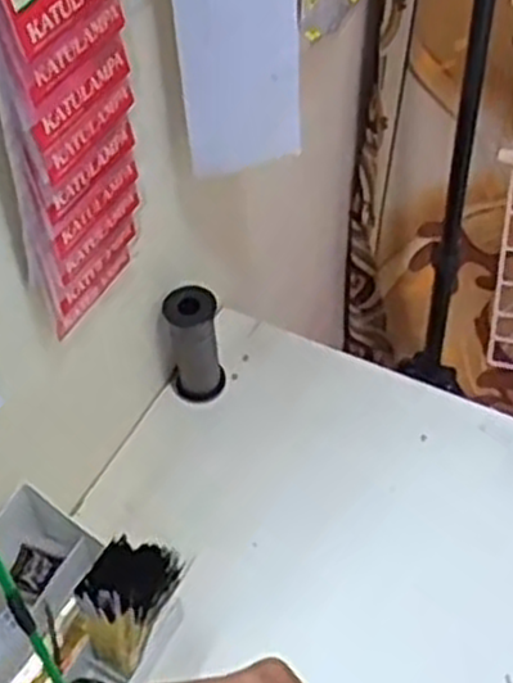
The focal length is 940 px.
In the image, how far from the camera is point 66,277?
2.197 ft

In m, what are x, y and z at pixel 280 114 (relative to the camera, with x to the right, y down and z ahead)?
(0.020, -0.187, 0.768)

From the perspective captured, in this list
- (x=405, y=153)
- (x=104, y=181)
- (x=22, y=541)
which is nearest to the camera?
(x=104, y=181)

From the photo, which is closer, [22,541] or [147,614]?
[147,614]

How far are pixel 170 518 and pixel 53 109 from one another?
40.7cm

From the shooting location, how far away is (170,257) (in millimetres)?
831

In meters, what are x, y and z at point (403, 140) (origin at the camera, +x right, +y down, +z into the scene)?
(0.177, -0.244, 1.138)

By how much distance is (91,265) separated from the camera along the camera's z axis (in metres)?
0.700

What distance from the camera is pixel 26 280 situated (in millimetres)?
659

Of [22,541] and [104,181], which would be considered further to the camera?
[22,541]

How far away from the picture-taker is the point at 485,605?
0.770 meters

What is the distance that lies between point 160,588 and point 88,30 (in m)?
0.399

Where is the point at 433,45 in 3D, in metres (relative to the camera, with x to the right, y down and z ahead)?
(0.193, -0.323, 1.019)

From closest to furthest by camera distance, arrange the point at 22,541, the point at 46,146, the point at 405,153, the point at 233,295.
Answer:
the point at 46,146
the point at 22,541
the point at 233,295
the point at 405,153

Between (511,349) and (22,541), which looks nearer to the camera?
(22,541)

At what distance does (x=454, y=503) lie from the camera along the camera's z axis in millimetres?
826

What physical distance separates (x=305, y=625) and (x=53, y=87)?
0.471m

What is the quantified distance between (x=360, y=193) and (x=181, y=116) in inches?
21.14

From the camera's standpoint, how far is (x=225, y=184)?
3.005 ft

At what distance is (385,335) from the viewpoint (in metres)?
1.401

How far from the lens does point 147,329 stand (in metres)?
0.849

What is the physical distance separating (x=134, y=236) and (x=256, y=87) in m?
0.153

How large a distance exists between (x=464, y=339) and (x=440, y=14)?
1.689 feet
